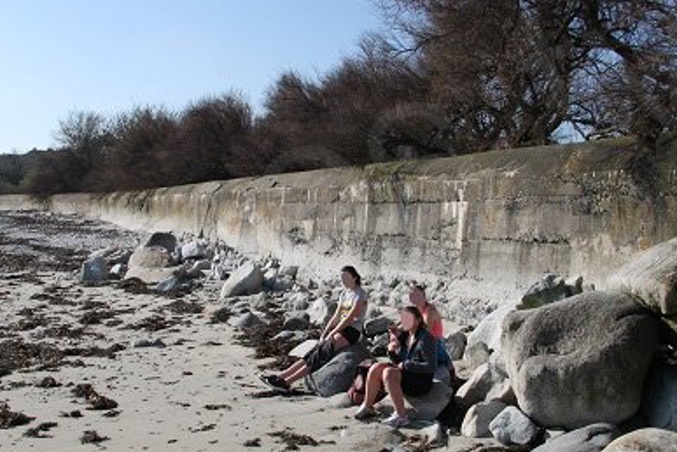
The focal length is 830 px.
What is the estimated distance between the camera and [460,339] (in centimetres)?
700

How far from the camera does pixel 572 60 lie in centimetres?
1028

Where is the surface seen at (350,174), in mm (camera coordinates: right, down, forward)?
(167, -718, 11635)

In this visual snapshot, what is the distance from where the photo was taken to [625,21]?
8.38 metres

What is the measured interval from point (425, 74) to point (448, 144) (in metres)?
1.40

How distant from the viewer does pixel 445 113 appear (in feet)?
42.0

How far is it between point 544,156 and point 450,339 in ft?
6.74

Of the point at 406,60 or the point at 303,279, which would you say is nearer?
the point at 303,279

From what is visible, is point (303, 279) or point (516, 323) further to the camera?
point (303, 279)

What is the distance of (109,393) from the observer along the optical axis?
20.9 ft

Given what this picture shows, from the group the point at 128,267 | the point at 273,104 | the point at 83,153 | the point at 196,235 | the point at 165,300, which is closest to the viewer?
the point at 165,300

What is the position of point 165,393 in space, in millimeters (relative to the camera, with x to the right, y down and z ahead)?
(-1339, 1291, 6382)

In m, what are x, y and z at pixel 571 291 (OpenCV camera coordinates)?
(1.88, 0.53, 6.87)

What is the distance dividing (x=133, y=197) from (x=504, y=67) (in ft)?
56.1

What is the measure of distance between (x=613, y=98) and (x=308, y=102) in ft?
39.7

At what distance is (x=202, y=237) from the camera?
1736 cm

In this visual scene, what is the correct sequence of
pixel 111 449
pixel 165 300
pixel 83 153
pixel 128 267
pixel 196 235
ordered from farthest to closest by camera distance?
pixel 83 153
pixel 196 235
pixel 128 267
pixel 165 300
pixel 111 449

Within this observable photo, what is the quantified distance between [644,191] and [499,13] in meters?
4.48

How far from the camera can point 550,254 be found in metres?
7.50

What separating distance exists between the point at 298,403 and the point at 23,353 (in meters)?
3.22

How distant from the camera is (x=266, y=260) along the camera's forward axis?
1343cm

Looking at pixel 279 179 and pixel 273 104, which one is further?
pixel 273 104

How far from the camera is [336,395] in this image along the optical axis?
6.17 metres
